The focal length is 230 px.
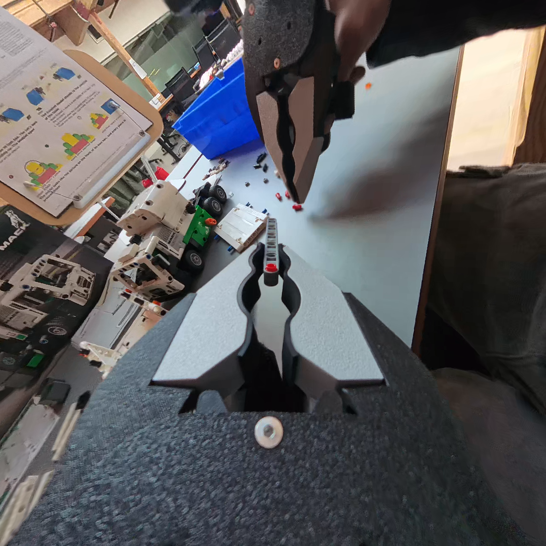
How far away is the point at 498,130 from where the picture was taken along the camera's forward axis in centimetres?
99.0

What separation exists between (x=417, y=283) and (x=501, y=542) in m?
0.129

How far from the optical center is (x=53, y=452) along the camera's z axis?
259 millimetres

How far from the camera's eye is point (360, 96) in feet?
1.086

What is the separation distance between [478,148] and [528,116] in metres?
0.538

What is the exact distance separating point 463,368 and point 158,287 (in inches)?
16.37

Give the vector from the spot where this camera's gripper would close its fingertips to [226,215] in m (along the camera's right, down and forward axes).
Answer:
(-0.074, -0.076, 0.207)

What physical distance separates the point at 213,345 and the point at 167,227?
24.2 cm

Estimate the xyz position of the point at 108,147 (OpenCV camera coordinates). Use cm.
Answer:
(-34.7, -26.6, 48.4)

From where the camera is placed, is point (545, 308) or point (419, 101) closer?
point (545, 308)

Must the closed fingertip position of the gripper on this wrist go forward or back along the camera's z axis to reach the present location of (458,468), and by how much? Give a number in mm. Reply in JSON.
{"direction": "back", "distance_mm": 105}

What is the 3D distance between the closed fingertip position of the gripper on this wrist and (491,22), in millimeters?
254

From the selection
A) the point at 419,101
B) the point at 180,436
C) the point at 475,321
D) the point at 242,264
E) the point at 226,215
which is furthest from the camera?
the point at 226,215

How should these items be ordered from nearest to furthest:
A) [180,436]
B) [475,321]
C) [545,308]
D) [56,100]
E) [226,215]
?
[180,436]
[545,308]
[475,321]
[226,215]
[56,100]

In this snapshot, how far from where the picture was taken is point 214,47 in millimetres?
3365

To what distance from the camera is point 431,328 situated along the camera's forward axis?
374mm

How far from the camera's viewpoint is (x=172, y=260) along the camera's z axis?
269 millimetres

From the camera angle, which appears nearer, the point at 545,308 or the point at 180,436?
the point at 180,436

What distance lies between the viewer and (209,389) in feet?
0.207

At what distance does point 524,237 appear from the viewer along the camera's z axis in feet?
0.802

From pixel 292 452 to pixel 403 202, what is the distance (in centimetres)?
20.0

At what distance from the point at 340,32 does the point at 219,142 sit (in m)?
0.395

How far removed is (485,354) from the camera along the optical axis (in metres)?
0.267

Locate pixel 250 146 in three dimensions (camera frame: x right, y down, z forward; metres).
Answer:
(-0.048, -0.264, 0.477)

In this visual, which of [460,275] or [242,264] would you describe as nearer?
[242,264]

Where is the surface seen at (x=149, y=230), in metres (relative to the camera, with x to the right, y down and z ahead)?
(-0.148, -0.051, 0.275)

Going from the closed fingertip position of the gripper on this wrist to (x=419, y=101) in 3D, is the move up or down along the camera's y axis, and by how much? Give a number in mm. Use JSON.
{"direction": "up", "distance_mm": 174}
